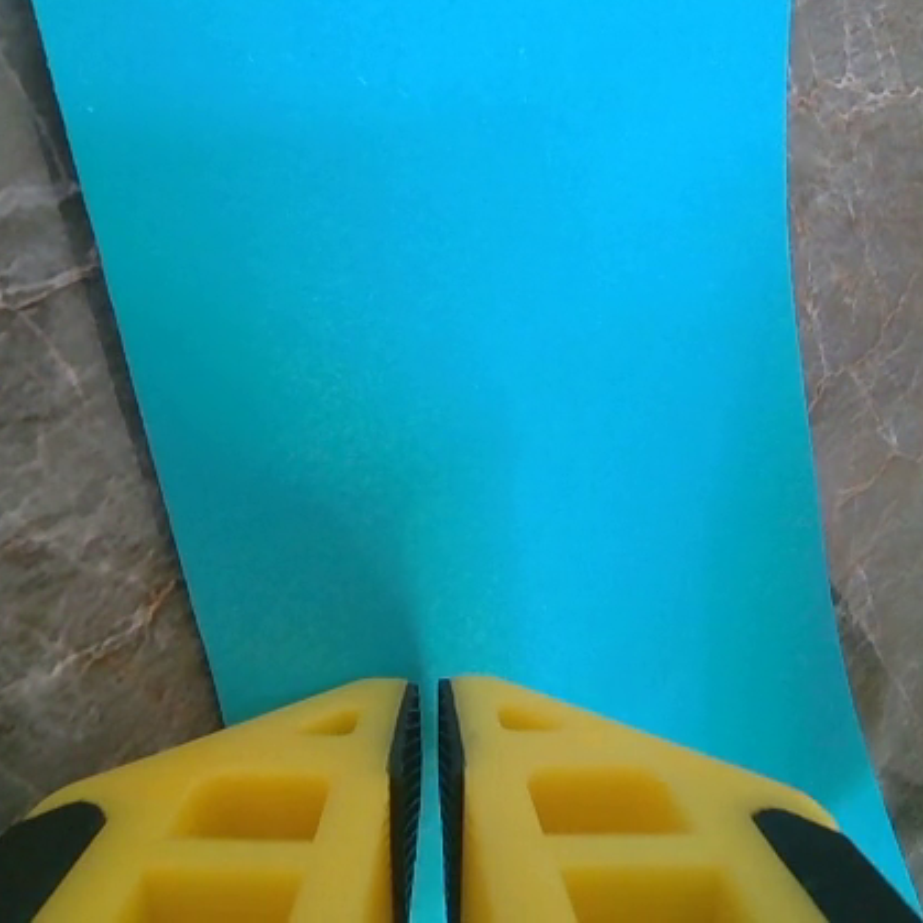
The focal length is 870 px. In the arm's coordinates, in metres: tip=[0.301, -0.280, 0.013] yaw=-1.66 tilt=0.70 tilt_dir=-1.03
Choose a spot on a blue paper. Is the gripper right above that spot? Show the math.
Blue paper: pixel (428, 135)
Where the gripper would land: (415, 710)
Error right in the picture ≈ 0.001 m
Error up in the picture ≈ 0.062 m
Picture right, in the arm's axes = (cos(yaw), sin(yaw)) = (cos(-1.66), sin(-1.66)) = (-0.089, -0.996)
Picture up, in the arm's axes = (-sin(yaw), cos(yaw)) = (0.996, -0.089)
Move = error right * picture right + error up * picture up = 0.001 * (-0.089, -0.996) + 0.062 * (0.996, -0.089) = (0.062, -0.007) m
Goal = tip + move = (0.301, -0.280) + (0.062, -0.007) = (0.363, -0.287) m
Length of the move = sqrt(0.062^2 + (-0.007)^2) = 0.062 m
Lined up (within 0.02 m)? 0.062 >= 0.02, so no
